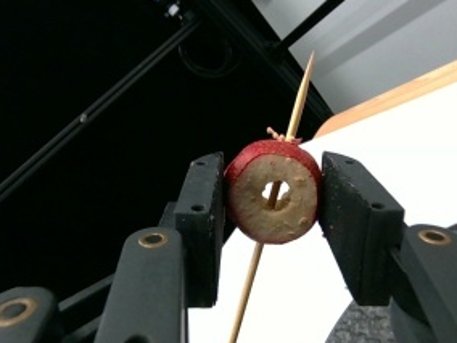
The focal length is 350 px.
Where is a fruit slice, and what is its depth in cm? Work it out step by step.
Position in the image: (271, 161)
Endpoints: (273, 140), (273, 242)
Size in pixels = 242 − 140 = 102 px
True size ≈ 2.7 cm
Distance = focal length × true size / size in pixels = 350 × 2.7 / 102 = 9.3 cm
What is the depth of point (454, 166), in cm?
26.6
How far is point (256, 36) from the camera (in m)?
1.433
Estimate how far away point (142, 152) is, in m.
1.326
